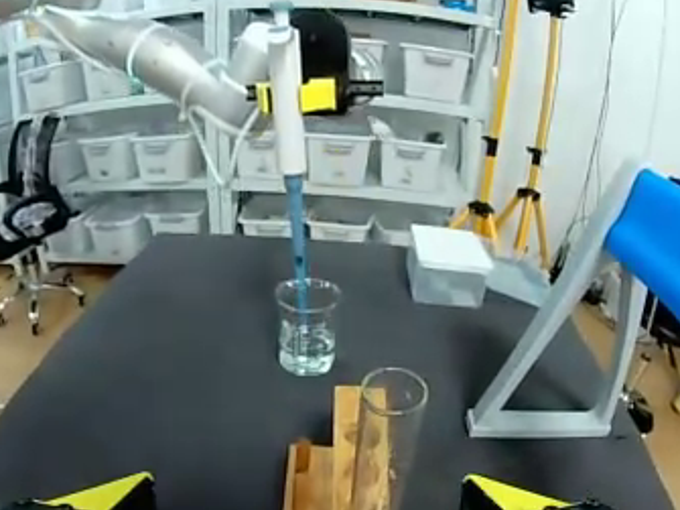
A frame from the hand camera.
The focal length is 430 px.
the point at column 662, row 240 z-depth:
215 millimetres
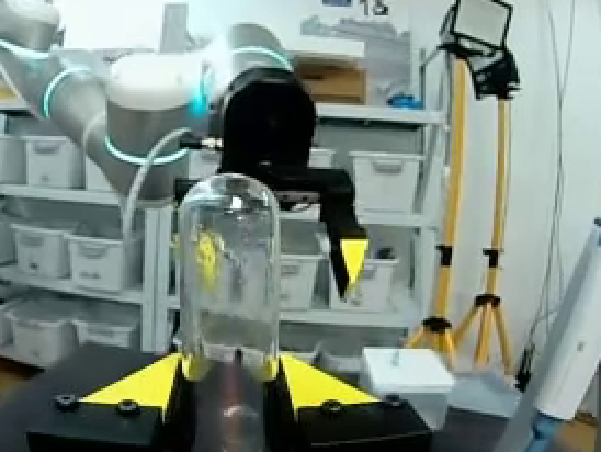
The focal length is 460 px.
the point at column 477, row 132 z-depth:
2286 millimetres
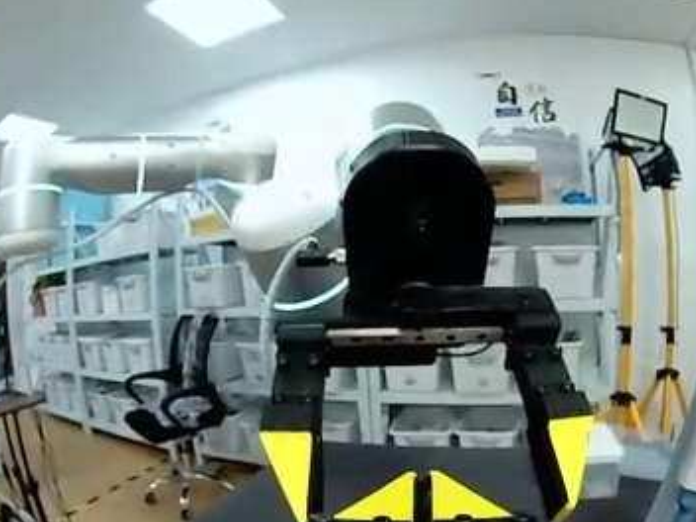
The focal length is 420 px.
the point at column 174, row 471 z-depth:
2088 millimetres
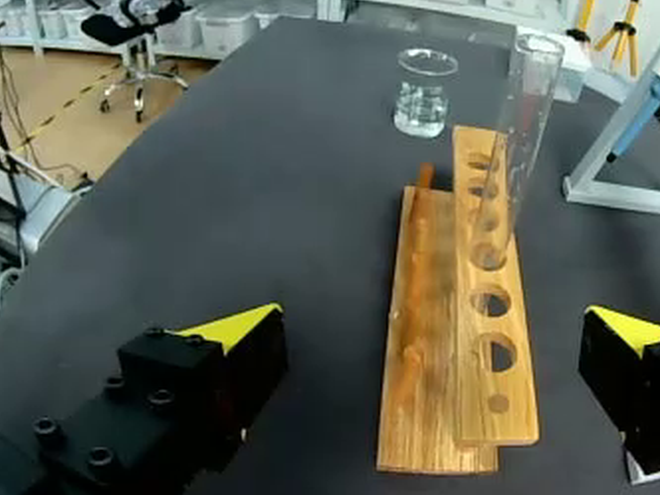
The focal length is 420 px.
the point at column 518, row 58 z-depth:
135 millimetres
